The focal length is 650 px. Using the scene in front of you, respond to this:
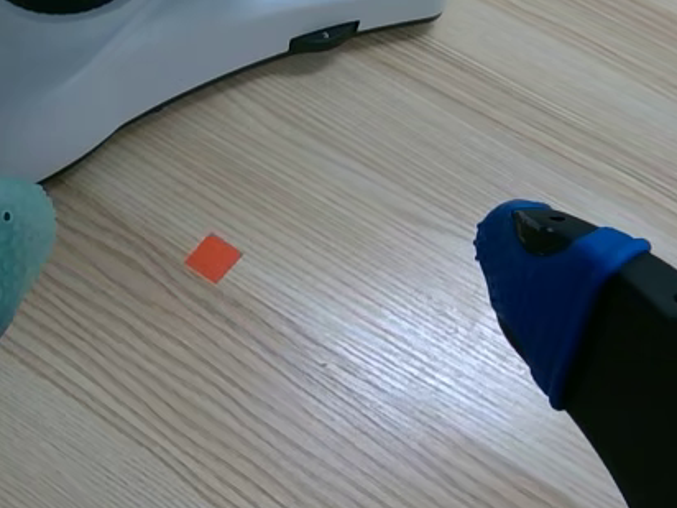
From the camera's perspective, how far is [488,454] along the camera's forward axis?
0.939 feet

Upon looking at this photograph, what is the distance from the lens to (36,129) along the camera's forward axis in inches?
10.31

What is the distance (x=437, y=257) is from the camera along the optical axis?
12.70 inches

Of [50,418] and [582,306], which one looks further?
[50,418]

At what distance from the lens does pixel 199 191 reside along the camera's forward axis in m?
0.315

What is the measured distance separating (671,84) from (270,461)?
0.329 meters

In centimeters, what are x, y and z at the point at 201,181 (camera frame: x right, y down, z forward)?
(-6.9, -3.6, 31.7)

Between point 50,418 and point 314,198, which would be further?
point 314,198

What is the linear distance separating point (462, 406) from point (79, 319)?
0.173m

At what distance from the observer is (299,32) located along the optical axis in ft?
1.092

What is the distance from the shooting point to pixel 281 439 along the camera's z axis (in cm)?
27.4

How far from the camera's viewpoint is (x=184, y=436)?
0.268 metres

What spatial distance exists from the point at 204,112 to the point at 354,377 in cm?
15.7

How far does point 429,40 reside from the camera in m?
0.382

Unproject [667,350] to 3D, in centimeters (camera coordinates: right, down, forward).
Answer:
(4.0, 1.2, 8.1)

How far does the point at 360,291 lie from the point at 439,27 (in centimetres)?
18.4

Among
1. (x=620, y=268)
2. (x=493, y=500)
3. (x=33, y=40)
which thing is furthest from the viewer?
(x=493, y=500)

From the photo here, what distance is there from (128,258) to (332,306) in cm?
9.7

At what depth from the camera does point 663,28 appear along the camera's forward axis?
0.419 meters

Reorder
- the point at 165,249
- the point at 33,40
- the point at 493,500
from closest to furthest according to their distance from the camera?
the point at 33,40, the point at 493,500, the point at 165,249

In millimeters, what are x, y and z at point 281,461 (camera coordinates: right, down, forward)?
(-24, 85, 270)

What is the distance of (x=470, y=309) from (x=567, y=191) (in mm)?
94

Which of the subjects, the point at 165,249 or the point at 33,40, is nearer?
the point at 33,40
